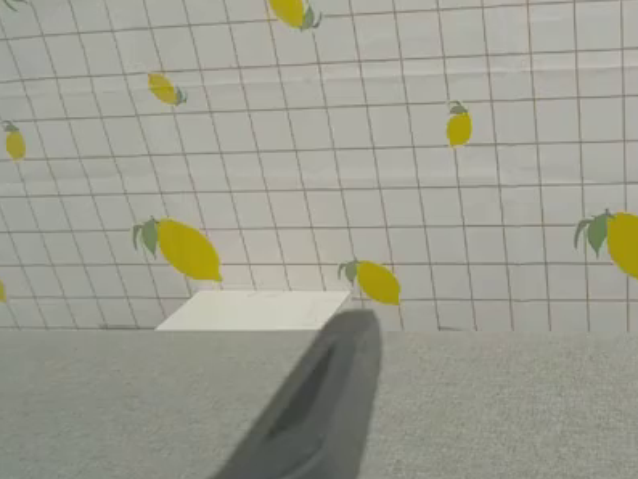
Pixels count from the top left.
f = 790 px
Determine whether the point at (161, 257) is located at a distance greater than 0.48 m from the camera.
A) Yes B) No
A)
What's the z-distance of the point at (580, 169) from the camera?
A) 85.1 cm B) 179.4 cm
A)
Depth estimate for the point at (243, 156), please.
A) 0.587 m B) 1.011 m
B)
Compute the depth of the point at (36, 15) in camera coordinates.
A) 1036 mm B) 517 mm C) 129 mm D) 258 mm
A)
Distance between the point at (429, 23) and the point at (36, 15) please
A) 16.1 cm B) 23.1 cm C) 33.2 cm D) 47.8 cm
D)
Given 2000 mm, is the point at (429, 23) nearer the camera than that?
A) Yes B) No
A)
